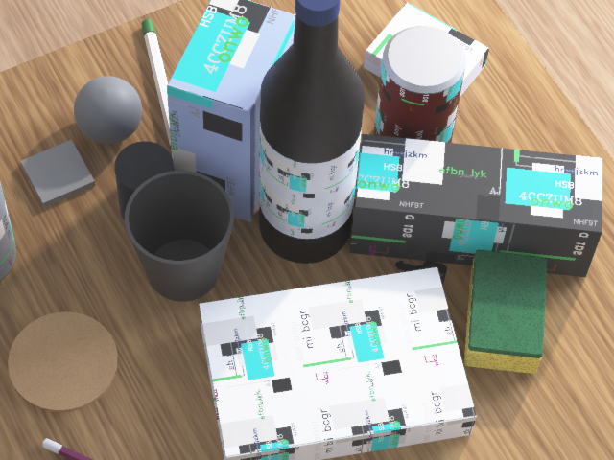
From where the picture was taken, the spot at (582, 225) is about 1.28 meters away.
The distance between the lens and the spot at (205, 172) is 1.32 meters.
The distance separating the can seen at (420, 84) and the book seen at (336, 369) is roughly 0.23 meters.
The straight-line distance between the ball seen at (107, 109) and the sponge seen at (506, 311) is 0.36 meters.
The spot at (11, 272) lies at roughly 1.33 meters from the camera.
The spot at (205, 172) lies at a distance from the spot at (582, 225) of about 0.30 meters.
